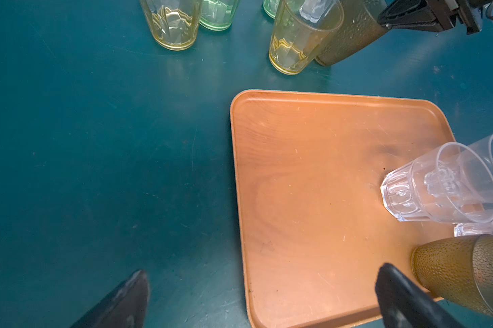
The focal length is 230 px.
Input: Determine whether the gripper fingers lie to the left or right of the amber tumbler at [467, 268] in image coordinates.
Output: left
Input: Given the amber tumbler, is the orange tray at [318, 146] down or up from it in the picture?
Output: up
Input: In the camera view, which way is the amber tumbler from the orange tray at [318, 146]: left or right?
Output: right
